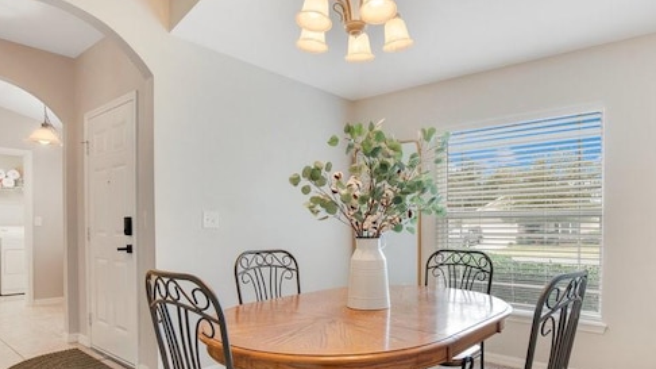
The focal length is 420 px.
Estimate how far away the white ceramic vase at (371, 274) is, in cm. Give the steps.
Edge pixels: (368, 237), (368, 310)
Real size ~ 32.3 cm
Size in pixels = 310 - 237 = 73 px
Distance = focal length * real size / size in pixels = 420 * 32.3 / 73 = 185.8 cm
